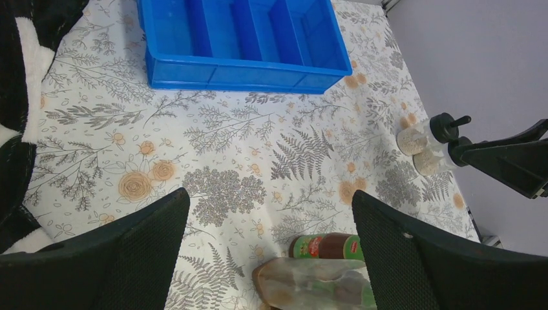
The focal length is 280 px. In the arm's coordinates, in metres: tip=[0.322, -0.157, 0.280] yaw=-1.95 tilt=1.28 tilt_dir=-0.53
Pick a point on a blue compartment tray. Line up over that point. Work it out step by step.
Blue compartment tray: at (226, 74)
Going straight down, the gripper lands at: (180, 235)
Error right in the image ≈ 0.028 m
Error up in the image ≈ 0.234 m
Image right, in the arm's axes = (cos(yaw), sin(yaw)) = (cos(-1.95), sin(-1.95)) = (-0.370, -0.929)
Image up, in the arm's axes = (-sin(yaw), cos(yaw)) = (0.929, -0.370)
Move = error right × image right + error up × image up = 0.028 × (-0.370, -0.929) + 0.234 × (0.929, -0.370) = (0.207, -0.113) m
Target = tip + move = (0.322, -0.157) + (0.207, -0.113) = (0.529, -0.270) m
Distance to move = √(0.207² + (-0.113)²) = 0.236 m
Lined up before the move (within 0.02 m)? 0.236 ≥ 0.02, so no
